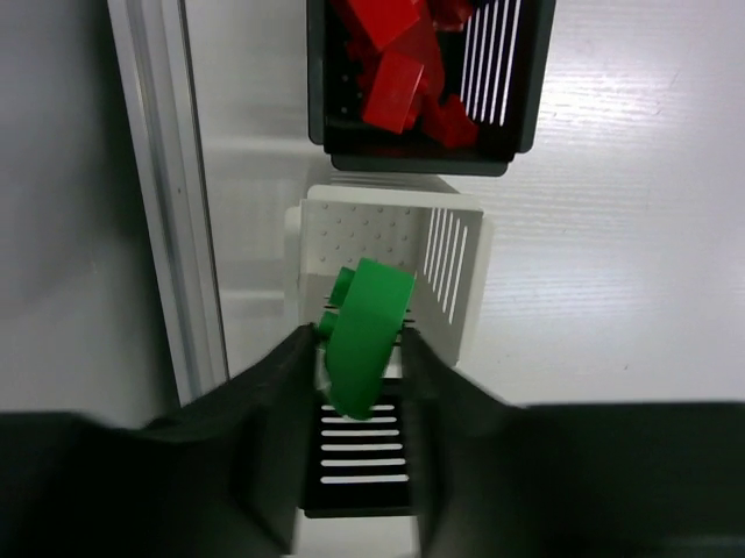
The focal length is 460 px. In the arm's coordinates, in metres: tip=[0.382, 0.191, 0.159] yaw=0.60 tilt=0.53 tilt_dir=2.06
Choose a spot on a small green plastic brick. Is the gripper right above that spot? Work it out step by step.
Small green plastic brick: pixel (370, 295)
Where the gripper would land: (356, 336)
Gap right in the image ≈ 0.005 m
Gap up in the image ≈ 0.015 m
Image right, in the arm's axes = (cos(yaw), sin(yaw)) = (cos(0.60), sin(0.60)) = (0.825, 0.565)
Image up, in the arm's axes = (-sin(yaw), cos(yaw)) = (-0.565, 0.825)
Move = gap right × image right + gap up × image up = 0.005 × (0.825, 0.565) + 0.015 × (-0.565, 0.825) = (-0.004, 0.015) m
New position = tip + move = (0.382, 0.191) + (-0.004, 0.015) = (0.378, 0.206) m
Length of the move = √((-0.004)² + 0.015²) = 0.016 m
Lined up (within 0.02 m)? 0.016 < 0.02, so yes
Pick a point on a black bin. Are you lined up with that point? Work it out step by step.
Black bin: pixel (495, 61)
Where the gripper would land: (356, 336)
Gap right in the image ≈ 0.064 m
Gap up in the image ≈ 0.090 m
Image right, in the arm's axes = (cos(yaw), sin(yaw)) = (cos(0.60), sin(0.60)) = (0.825, 0.565)
Image up, in the arm's axes = (-sin(yaw), cos(yaw)) = (-0.565, 0.825)
Move = gap right × image right + gap up × image up = 0.064 × (0.825, 0.565) + 0.090 × (-0.565, 0.825) = (0.002, 0.110) m
New position = tip + move = (0.382, 0.191) + (0.002, 0.110) = (0.384, 0.301) m
Length of the move = √(0.002² + 0.110²) = 0.110 m
Lined up (within 0.02 m)? 0.110 ≥ 0.02, so no
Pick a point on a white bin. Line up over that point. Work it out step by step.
White bin: pixel (410, 223)
Where the gripper would land: (356, 336)
Gap right in the image ≈ 0.038 m
Gap up in the image ≈ 0.003 m
Image right, in the arm's axes = (cos(yaw), sin(yaw)) = (cos(0.60), sin(0.60)) = (0.825, 0.565)
Image up, in the arm's axes = (-sin(yaw), cos(yaw)) = (-0.565, 0.825)
Move = gap right × image right + gap up × image up = 0.038 × (0.825, 0.565) + 0.003 × (-0.565, 0.825) = (0.030, 0.024) m
New position = tip + move = (0.382, 0.191) + (0.030, 0.024) = (0.412, 0.215) m
Length of the move = √(0.030² + 0.024²) = 0.038 m
Lined up already (within 0.02 m)? 0.038 ≥ 0.02, so no
